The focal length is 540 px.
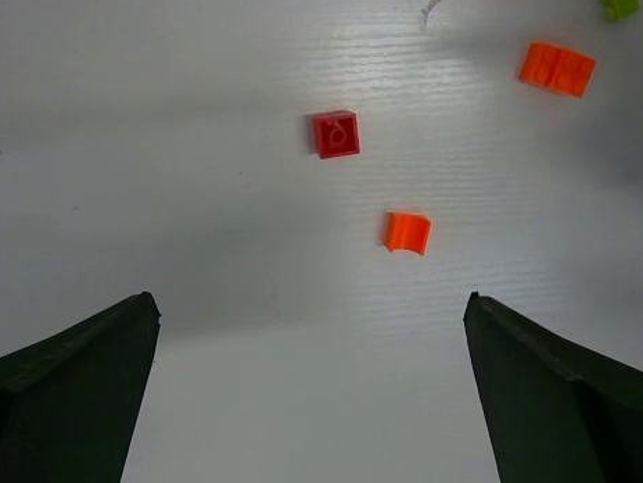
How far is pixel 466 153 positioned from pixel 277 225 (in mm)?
87

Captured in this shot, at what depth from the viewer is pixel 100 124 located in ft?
0.68

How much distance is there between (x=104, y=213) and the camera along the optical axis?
218mm

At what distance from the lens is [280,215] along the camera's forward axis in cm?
23.0

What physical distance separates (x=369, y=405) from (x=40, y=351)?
19.3cm

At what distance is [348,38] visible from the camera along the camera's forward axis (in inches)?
8.28

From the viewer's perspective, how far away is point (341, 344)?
0.834 ft

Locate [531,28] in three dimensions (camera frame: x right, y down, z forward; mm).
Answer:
(86, -88, 220)

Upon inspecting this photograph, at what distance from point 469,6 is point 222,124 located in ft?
0.36

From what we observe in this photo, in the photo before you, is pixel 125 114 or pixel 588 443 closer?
pixel 588 443

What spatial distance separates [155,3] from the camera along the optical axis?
196 millimetres

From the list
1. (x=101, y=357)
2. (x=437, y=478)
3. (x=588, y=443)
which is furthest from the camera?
(x=437, y=478)

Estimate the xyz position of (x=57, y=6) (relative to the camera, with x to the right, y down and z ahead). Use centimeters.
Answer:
(-9.3, -8.3, 19.2)

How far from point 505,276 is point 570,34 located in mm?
110

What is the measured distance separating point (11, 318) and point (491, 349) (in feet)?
0.64

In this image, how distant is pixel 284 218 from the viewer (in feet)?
0.76

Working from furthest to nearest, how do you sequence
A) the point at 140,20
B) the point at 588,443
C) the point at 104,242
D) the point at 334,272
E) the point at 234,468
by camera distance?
the point at 234,468 > the point at 334,272 > the point at 104,242 > the point at 140,20 > the point at 588,443

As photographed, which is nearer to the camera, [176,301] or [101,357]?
[101,357]

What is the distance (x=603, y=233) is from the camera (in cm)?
25.7

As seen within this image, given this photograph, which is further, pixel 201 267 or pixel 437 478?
pixel 437 478

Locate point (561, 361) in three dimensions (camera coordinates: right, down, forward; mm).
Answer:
(42, 21, 93)

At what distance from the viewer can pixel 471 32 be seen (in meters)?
0.22

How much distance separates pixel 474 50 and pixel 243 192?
0.11m
